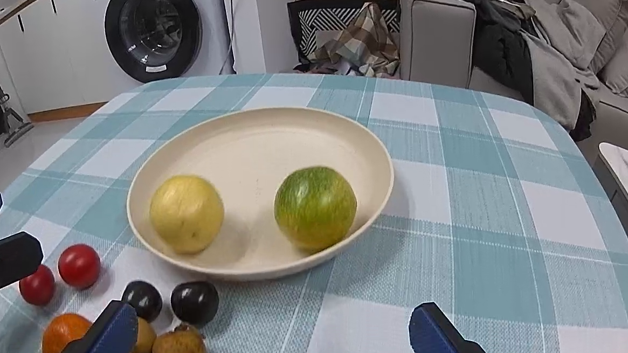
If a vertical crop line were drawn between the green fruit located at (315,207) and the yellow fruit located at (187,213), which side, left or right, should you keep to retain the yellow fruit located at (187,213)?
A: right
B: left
B
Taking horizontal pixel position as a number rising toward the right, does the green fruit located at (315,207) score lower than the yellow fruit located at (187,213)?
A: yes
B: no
B
